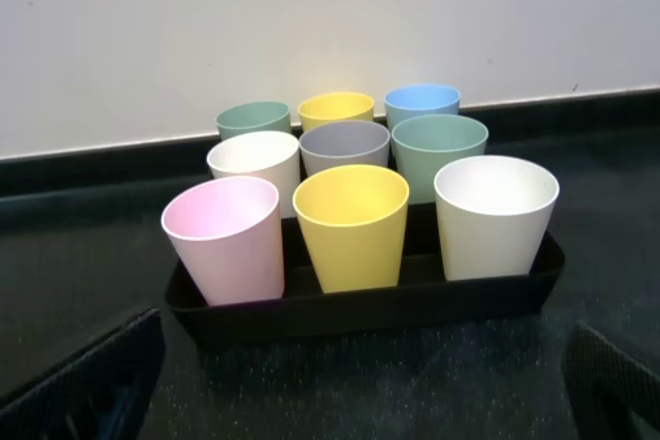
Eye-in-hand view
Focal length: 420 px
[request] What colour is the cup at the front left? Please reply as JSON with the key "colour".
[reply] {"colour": "pink"}
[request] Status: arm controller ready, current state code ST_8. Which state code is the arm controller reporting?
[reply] The arm controller is reporting state code ST_8.
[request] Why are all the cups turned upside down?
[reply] They aren't; they're upright.
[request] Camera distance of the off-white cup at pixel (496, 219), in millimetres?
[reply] Maybe 240 millimetres.
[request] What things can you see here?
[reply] I can see nine cups in a black tray on a dark surface, a pale wall behind them, and two dark gripper fingers at the edges.
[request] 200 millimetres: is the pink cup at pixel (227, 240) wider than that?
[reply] no
